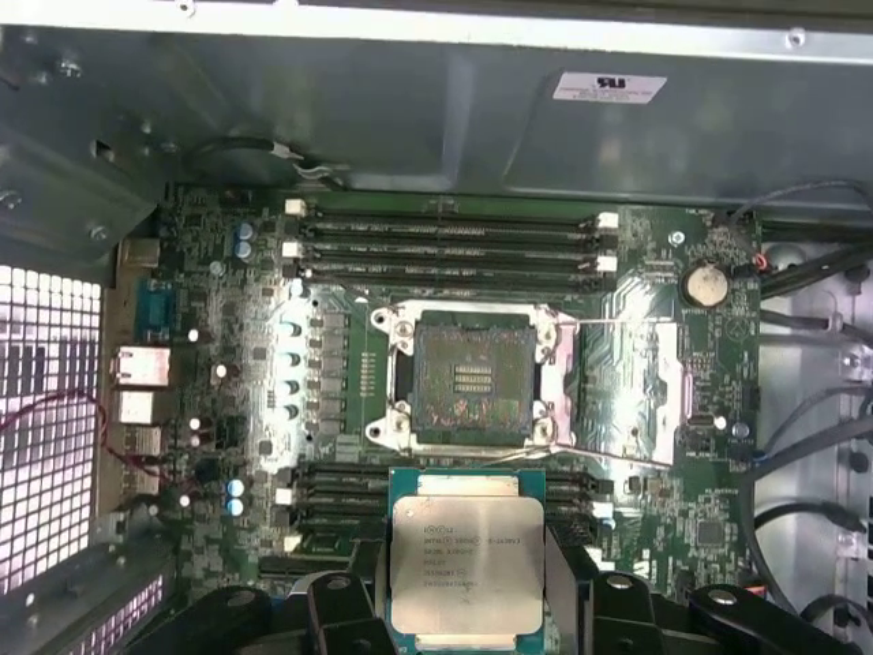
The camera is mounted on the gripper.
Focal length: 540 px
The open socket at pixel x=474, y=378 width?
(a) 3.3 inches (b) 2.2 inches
a
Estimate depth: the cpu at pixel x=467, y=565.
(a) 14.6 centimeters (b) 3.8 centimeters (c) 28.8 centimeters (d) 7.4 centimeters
a
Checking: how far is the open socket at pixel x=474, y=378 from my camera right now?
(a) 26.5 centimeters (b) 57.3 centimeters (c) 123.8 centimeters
a
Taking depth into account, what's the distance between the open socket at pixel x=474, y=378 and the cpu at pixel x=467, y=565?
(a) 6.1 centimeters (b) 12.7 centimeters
b
